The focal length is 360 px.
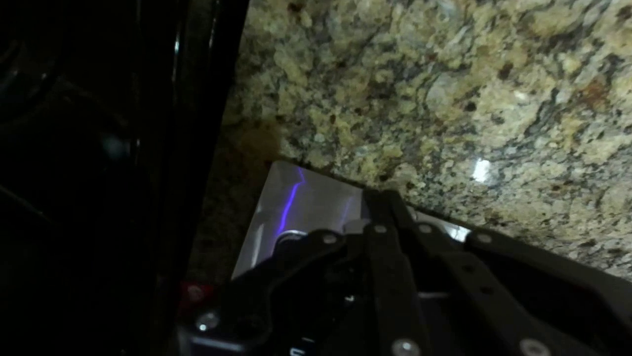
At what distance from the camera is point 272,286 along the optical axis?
0.317ft

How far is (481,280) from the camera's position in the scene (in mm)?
93

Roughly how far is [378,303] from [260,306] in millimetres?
30

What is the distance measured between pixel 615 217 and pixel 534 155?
0.086 metres

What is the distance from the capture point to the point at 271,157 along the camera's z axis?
0.256 m

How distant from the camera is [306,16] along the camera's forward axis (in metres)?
0.191

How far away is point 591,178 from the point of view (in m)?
0.235

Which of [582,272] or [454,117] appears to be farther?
[454,117]

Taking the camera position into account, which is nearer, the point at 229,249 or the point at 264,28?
the point at 264,28

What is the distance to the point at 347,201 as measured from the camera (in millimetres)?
191

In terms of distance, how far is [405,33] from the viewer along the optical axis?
191mm

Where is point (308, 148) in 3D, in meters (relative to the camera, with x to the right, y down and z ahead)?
(-0.007, -0.021, 0.246)

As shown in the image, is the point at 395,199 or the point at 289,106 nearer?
the point at 395,199

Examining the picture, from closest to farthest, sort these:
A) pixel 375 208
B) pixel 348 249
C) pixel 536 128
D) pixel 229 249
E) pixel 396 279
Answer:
pixel 396 279, pixel 348 249, pixel 375 208, pixel 536 128, pixel 229 249

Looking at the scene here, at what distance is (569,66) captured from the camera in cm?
19.2

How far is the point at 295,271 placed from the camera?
0.104 meters

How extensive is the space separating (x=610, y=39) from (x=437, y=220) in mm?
129

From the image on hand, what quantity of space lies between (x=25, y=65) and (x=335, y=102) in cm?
15.3

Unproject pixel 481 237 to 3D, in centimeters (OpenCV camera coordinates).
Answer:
(5.5, 2.0, 12.2)

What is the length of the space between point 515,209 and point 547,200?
0.069 ft

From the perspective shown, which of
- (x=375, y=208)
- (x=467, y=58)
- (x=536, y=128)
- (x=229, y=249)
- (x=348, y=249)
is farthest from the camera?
(x=229, y=249)

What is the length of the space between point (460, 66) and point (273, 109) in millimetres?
112

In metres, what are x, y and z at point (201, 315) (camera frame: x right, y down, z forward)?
(-0.028, 0.032, 0.086)
